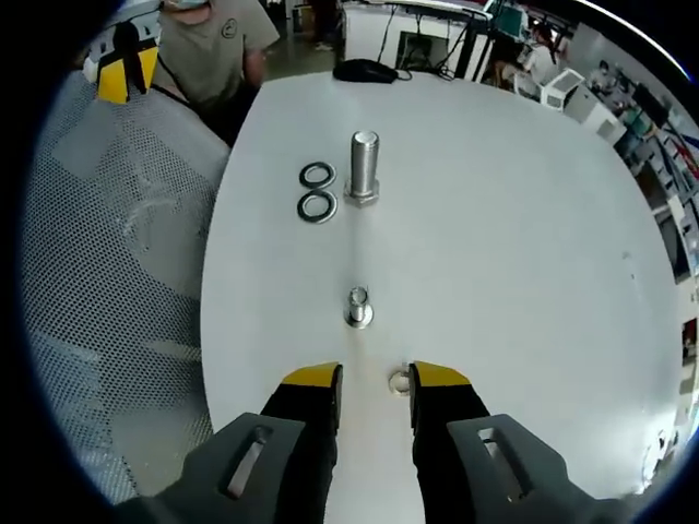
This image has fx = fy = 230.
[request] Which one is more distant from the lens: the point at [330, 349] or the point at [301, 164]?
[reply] the point at [301, 164]
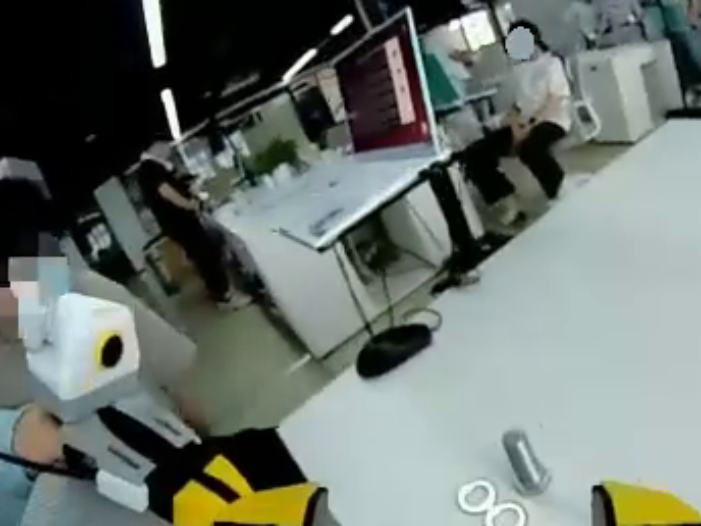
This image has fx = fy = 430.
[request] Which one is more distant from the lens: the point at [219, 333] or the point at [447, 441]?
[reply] the point at [219, 333]
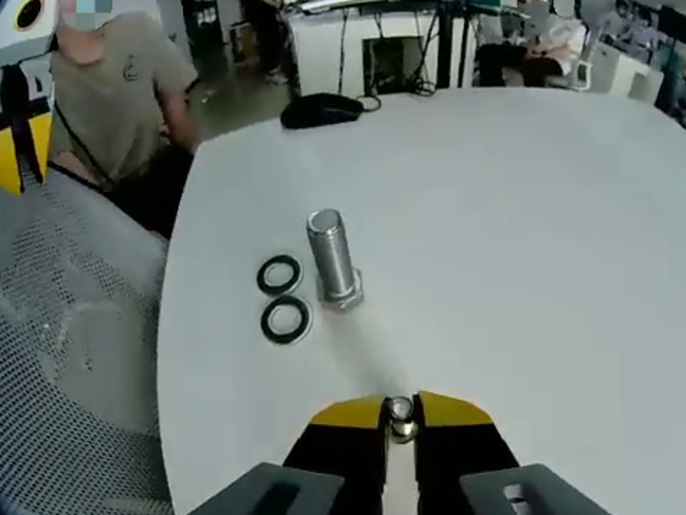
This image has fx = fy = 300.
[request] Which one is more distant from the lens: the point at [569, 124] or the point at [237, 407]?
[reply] the point at [569, 124]
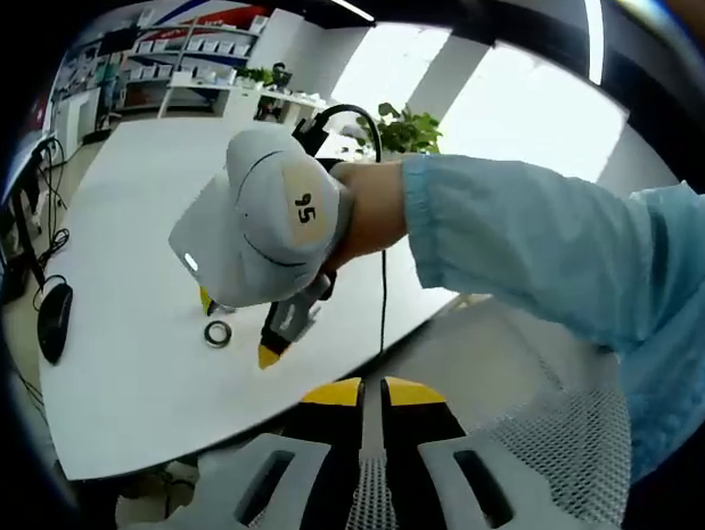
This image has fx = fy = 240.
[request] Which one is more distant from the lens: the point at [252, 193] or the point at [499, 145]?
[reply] the point at [499, 145]
